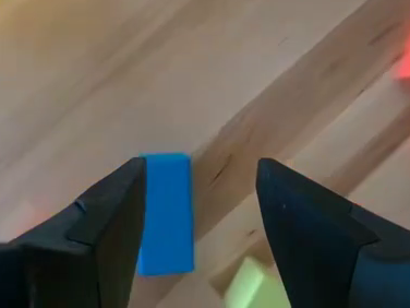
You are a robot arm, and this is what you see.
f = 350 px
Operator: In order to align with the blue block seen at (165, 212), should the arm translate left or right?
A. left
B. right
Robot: A. left
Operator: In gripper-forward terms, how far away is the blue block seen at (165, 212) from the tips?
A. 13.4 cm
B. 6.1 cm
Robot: B. 6.1 cm
